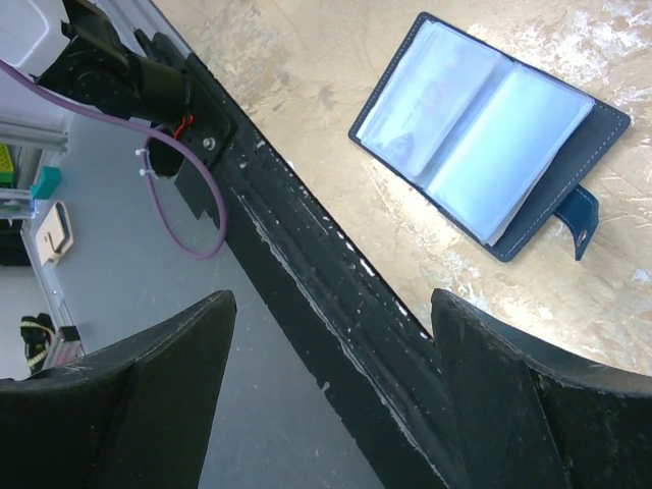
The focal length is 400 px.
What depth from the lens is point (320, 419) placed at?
35.1 centimetres

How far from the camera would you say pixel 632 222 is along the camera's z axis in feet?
0.712

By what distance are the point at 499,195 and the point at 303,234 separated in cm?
17.6

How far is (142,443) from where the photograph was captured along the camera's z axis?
7.9 cm

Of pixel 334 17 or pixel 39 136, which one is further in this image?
pixel 39 136

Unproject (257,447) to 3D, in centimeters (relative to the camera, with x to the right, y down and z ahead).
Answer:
(-7.8, 20.0, 40.3)

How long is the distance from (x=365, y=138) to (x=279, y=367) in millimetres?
223

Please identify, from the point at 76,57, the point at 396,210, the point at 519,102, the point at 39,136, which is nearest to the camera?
the point at 519,102

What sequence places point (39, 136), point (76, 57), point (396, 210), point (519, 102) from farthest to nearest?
1. point (39, 136)
2. point (76, 57)
3. point (396, 210)
4. point (519, 102)

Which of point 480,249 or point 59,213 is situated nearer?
point 480,249

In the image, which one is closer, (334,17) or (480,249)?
(480,249)

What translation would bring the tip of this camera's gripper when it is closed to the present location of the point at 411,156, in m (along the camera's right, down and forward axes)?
(0.056, -0.084, 0.133)

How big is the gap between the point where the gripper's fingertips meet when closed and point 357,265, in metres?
0.179

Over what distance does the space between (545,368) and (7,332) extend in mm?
2879

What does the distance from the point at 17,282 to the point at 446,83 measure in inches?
116.37

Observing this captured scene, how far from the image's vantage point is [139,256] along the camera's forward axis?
53.5 cm

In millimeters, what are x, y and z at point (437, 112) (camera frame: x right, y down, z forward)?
(70, -93, 269)

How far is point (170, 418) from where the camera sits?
93 millimetres

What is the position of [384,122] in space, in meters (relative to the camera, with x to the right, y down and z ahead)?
(0.037, -0.094, 0.295)

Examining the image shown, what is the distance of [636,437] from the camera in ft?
0.172

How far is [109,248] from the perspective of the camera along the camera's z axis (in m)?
0.588

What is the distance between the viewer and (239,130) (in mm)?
408

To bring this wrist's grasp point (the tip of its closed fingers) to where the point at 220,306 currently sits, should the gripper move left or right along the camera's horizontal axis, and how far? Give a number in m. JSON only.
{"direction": "left", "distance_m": 0.036}

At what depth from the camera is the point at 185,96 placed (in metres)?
0.429

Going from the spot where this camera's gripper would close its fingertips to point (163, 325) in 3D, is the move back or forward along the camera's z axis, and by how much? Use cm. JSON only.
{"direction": "back", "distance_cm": 4.4}

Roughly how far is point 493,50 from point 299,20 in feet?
0.621

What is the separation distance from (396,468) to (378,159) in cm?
23.7
